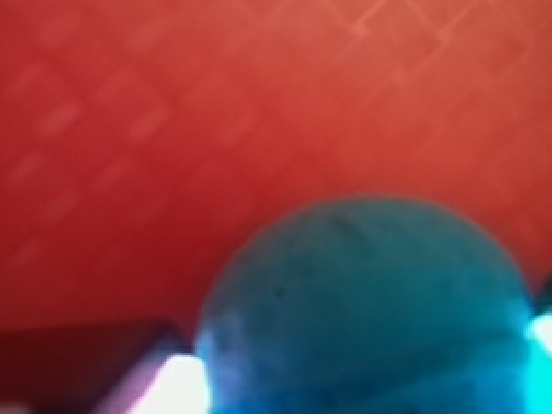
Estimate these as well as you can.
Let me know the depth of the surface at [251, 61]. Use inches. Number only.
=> 3.3
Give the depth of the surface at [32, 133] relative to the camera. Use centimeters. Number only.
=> 8.6
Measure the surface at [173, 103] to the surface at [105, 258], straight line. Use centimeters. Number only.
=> 2.4
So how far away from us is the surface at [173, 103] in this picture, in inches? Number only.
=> 3.3
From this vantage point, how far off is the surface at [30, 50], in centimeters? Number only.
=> 8.4
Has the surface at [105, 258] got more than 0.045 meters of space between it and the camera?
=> Yep
